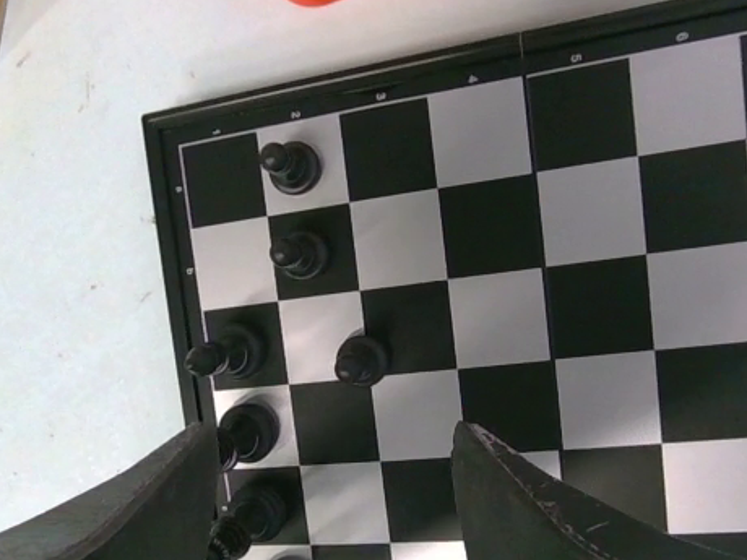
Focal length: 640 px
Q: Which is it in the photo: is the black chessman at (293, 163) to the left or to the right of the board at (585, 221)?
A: left
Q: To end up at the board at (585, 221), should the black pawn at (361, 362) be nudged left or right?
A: right
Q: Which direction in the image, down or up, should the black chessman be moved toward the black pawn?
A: down
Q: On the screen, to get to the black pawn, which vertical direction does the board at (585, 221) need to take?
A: down
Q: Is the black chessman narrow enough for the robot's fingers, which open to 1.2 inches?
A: yes
